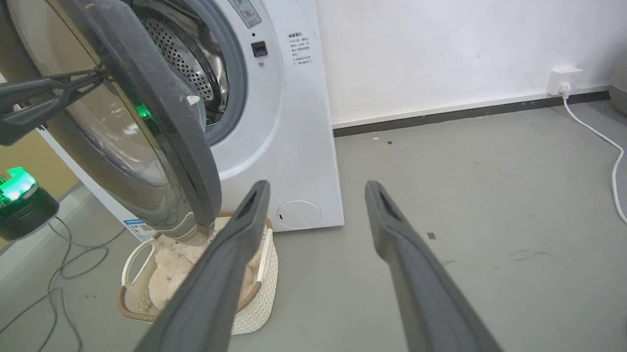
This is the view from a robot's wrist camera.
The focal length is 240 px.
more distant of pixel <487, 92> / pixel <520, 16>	pixel <487, 92>
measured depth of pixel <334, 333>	18.5 inches
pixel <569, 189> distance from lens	24.4 inches
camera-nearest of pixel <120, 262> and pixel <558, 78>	pixel <120, 262>
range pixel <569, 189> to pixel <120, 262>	52.0 inches
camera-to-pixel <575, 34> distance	30.6 inches
